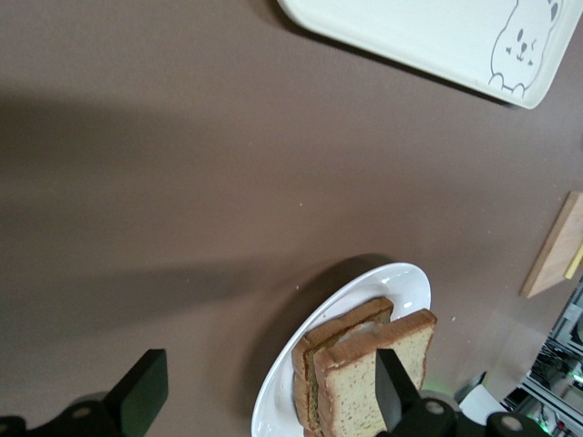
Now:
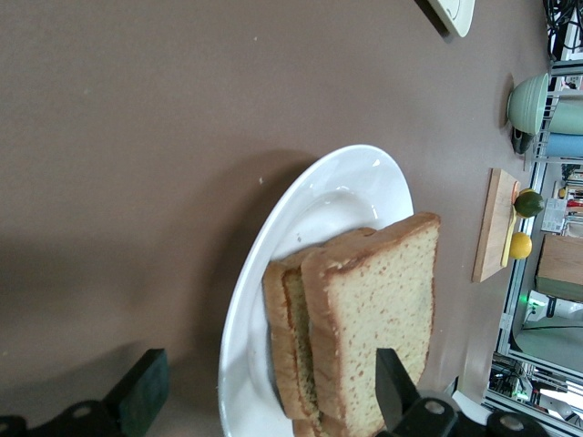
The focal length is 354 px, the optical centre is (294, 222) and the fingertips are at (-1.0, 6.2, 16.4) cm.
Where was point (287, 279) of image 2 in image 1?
[307, 354]
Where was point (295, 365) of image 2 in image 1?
[307, 401]
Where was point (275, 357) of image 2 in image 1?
[296, 391]
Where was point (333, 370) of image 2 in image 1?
[328, 417]
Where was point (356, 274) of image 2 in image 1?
[351, 367]
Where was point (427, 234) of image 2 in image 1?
[421, 333]
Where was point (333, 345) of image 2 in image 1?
[329, 405]
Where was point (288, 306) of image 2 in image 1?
[306, 369]
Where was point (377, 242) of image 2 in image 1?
[372, 344]
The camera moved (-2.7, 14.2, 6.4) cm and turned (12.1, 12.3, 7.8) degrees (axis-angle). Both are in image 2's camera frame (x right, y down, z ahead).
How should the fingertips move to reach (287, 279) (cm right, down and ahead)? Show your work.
Same point in image 1: (307, 354)
Lens distortion: small
With the camera's turn undone = (307, 354) rotated by (-12.1, -12.3, -7.8) degrees = (253, 452)
Shift in y = 452 - 279 = 173 px
Pixels from centre = 452 - 222 = 230 px
Depth = (focal length * move down - pixels from centre * move ahead) / shift = (354 * 14.2 - 230 * 6.4) / 173 = (5026.8 - 1472) / 173 = 3554.8 / 173 = 20.5 cm
Right of the camera = (x - centre x) * depth / focal length = (287 - 294) * 20.5 / 354 = -0.4 cm
Down from the camera = (y - centre y) * depth / focal length = (279 - 222) * 20.5 / 354 = 3.3 cm
Offset = (right, down, depth) - fingertips = (-0.4, 3.3, 20.5) - (-1.0, 6.2, 16.4) = (0.6, -2.9, 4.1) cm
Between the fingers? no
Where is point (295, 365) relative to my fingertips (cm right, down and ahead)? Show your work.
Same point in image 1: (307, 401)
Lens distortion: small
With the camera's turn undone = (307, 401) rotated by (-12.1, -12.3, -7.8) degrees = (260, 511)
Shift in y = 511 - 365 = 146 px
Pixels from centre = 511 - 222 = 289 px
Depth = (focal length * move down - pixels from centre * move ahead) / shift = (354 * 14.2 - 289 * 6.4) / 146 = (5026.8 - 1849.6) / 146 = 3177.2 / 146 = 21.8 cm
Right of the camera = (x - centre x) * depth / focal length = (295 - 294) * 21.8 / 354 = 0.1 cm
Down from the camera = (y - centre y) * depth / focal length = (365 - 222) * 21.8 / 354 = 8.8 cm
Offset = (right, down, depth) - fingertips = (0.1, 8.8, 21.8) - (-1.0, 6.2, 16.4) = (1.1, 2.6, 5.4) cm
Between the fingers? no
